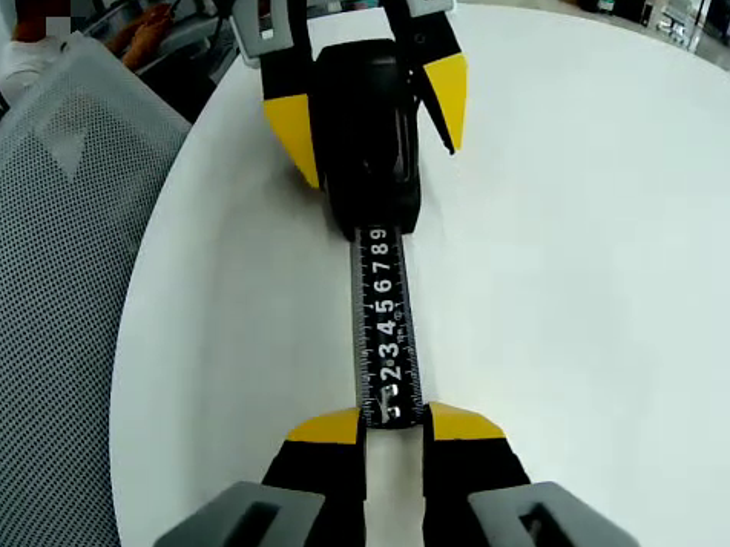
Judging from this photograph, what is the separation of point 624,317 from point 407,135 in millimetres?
141

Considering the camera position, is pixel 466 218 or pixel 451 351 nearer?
pixel 451 351

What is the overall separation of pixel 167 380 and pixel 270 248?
0.095 metres

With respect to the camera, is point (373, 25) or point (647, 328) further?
point (373, 25)

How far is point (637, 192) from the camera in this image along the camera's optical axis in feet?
0.518

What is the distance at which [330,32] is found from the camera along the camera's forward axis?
1.096 feet

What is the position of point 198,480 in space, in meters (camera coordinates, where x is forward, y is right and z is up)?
(0.119, -0.084, -0.101)

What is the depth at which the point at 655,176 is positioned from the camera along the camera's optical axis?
0.161 meters

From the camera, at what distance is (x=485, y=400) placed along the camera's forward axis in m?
0.122

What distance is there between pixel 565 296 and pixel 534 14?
495 mm

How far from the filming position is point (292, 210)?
0.612ft

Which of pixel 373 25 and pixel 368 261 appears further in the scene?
pixel 373 25

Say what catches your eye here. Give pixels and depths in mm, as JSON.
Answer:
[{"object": "blade", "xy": [382, 322], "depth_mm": 137}]

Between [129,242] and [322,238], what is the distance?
18.1cm

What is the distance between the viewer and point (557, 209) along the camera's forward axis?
0.528ft

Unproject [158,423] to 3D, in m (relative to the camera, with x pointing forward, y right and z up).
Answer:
(0.135, -0.113, -0.081)

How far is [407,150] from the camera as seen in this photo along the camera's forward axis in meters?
0.132

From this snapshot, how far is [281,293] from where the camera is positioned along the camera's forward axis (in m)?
0.161
